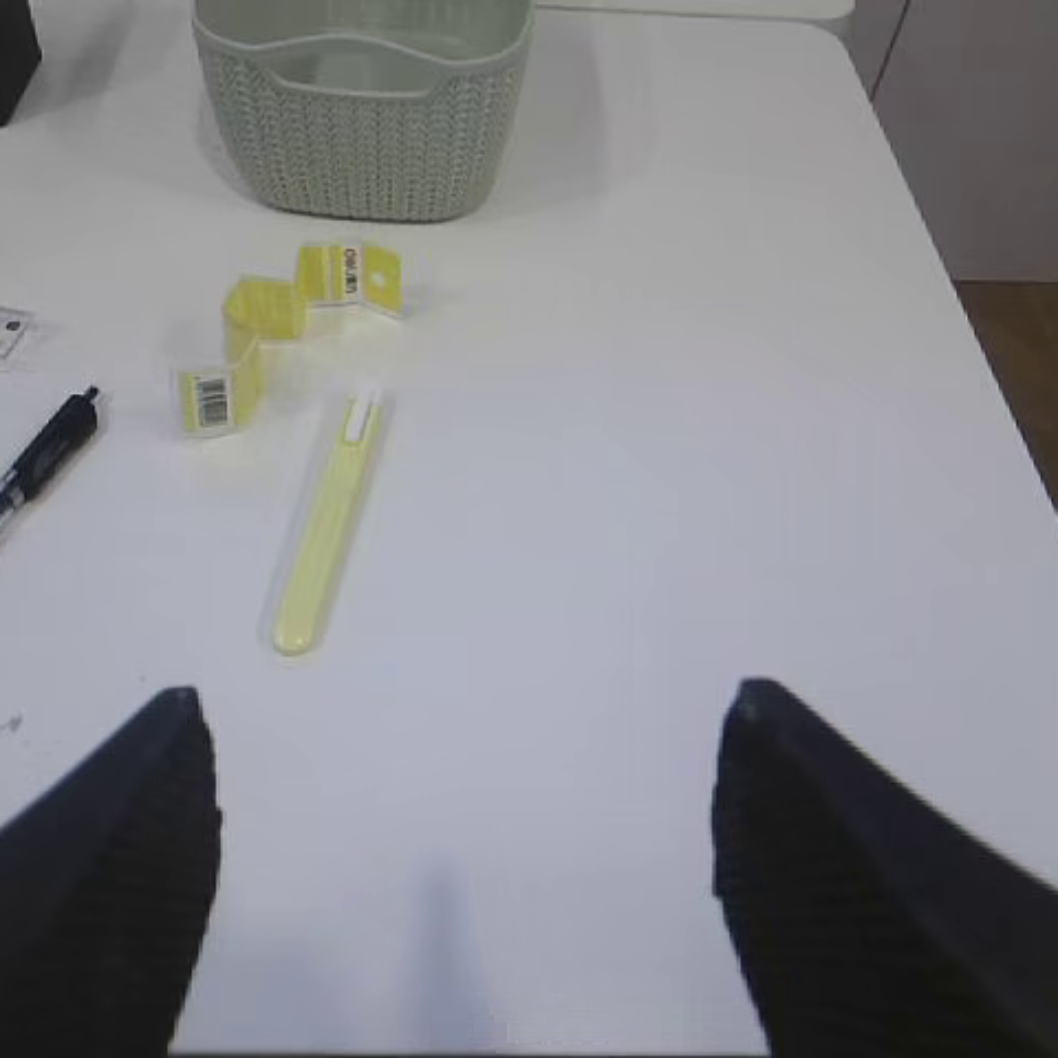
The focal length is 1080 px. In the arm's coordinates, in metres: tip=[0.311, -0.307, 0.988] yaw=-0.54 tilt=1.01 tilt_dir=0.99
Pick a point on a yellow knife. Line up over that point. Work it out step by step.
Yellow knife: pixel (329, 527)
Spot straight below the gripper: (398, 1009)
Offset right in the picture: about -0.028 m
Offset up in the picture: about 0.166 m
Picture right, in the arm's axes = (cos(yaw), sin(yaw)) = (cos(-0.54), sin(-0.54)) = (0.858, -0.514)
Picture up, in the arm's axes = (-sin(yaw), cos(yaw)) = (0.514, 0.858)
Move = offset right * picture right + offset up * picture up = -0.028 * (0.858, -0.514) + 0.166 * (0.514, 0.858) = (0.061, 0.157) m
Goal = tip + move = (0.311, -0.307) + (0.061, 0.157) = (0.372, -0.150) m
Distance to move = sqrt(0.061^2 + 0.157^2) = 0.168 m
Lined up already (within 0.02 m)? 0.168 >= 0.02, so no
